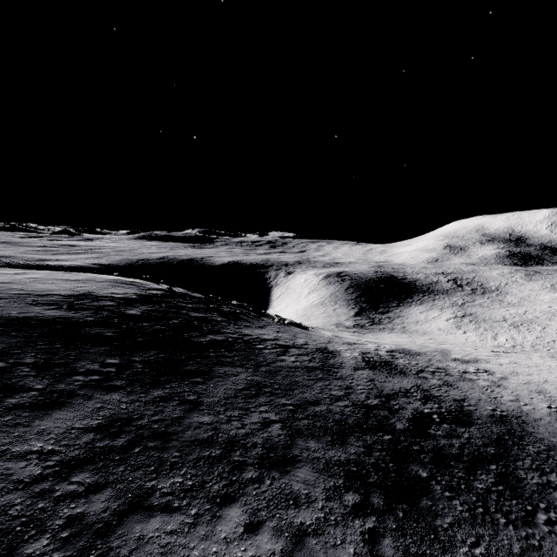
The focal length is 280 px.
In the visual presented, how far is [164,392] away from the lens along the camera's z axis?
11.7m

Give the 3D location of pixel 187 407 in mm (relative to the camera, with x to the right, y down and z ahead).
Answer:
(-3625, 5152, 11102)

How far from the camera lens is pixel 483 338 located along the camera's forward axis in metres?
46.7

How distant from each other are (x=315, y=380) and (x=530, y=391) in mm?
15904

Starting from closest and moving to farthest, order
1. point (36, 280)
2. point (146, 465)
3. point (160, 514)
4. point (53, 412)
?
point (160, 514) → point (146, 465) → point (53, 412) → point (36, 280)

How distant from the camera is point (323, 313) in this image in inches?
2559

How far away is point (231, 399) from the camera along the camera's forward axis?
12.3 meters

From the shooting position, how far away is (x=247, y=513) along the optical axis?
294 inches

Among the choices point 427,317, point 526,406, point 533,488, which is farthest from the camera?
point 427,317

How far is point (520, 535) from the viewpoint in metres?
8.64

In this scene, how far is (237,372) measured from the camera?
14.8 meters

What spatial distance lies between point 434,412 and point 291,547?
37.9ft

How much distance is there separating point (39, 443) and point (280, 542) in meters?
7.33

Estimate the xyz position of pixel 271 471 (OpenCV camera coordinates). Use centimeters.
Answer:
(-24, 625, 903)

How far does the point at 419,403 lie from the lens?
51.7 ft

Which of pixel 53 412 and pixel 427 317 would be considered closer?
pixel 53 412

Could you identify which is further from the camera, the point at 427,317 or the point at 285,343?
the point at 427,317

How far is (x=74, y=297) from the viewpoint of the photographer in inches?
779

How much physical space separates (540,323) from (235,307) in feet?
183

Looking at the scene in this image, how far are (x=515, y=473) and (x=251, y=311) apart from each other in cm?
2397

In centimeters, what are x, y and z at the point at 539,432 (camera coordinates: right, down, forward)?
(1373, 809, 1467)

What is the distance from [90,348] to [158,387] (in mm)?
4655

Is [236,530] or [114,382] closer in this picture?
[236,530]
